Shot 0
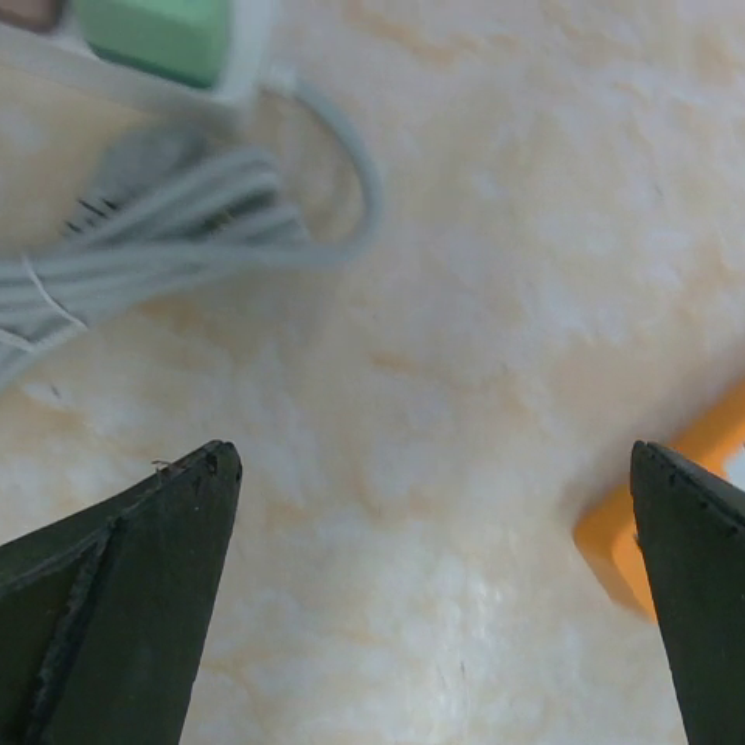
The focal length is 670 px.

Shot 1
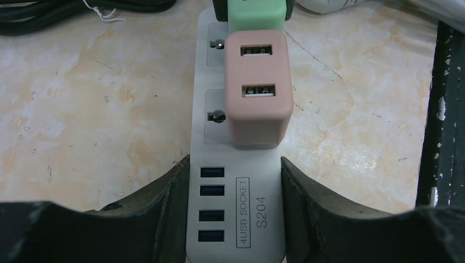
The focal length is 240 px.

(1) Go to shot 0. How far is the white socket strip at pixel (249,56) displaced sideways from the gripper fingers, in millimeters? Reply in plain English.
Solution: Roughly 64 millimetres to the left for the white socket strip at pixel (249,56).
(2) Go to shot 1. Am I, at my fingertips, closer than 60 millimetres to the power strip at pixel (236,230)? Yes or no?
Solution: yes
